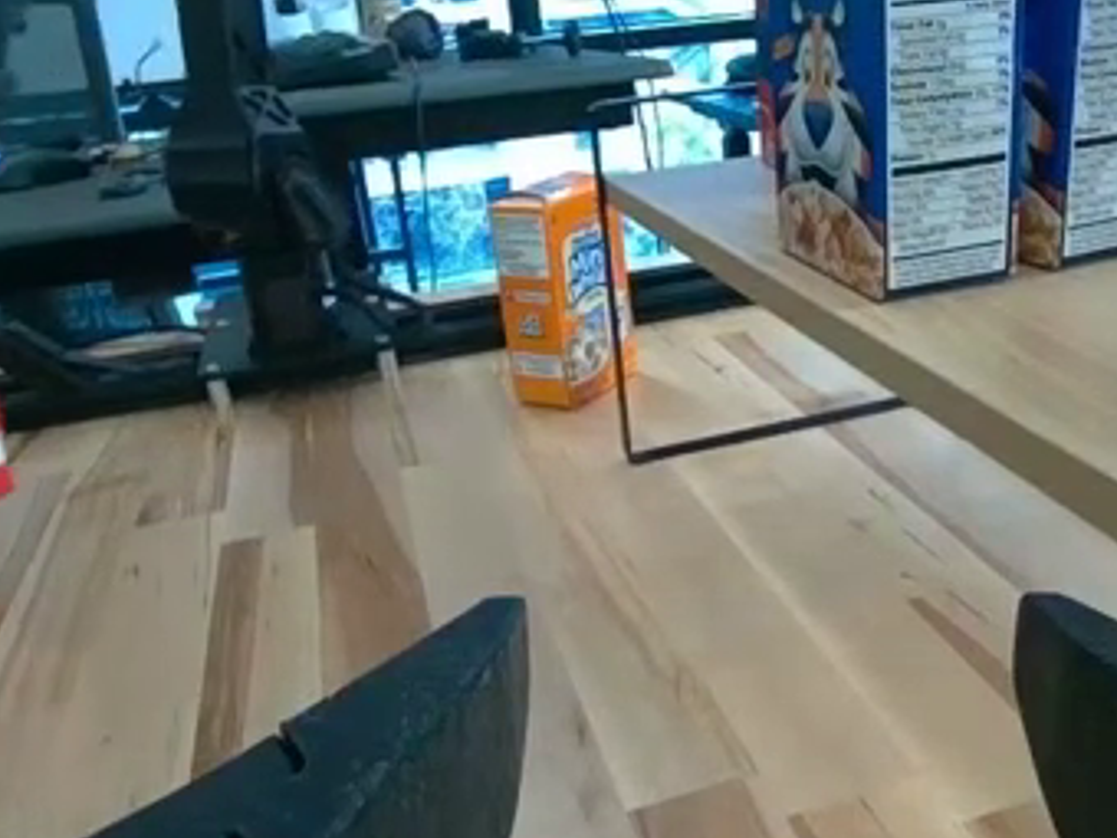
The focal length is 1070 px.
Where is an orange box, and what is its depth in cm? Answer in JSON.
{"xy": [543, 218], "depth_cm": 58.8}
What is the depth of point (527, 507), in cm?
52.4
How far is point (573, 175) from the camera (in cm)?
63.1
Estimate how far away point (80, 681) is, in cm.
41.2
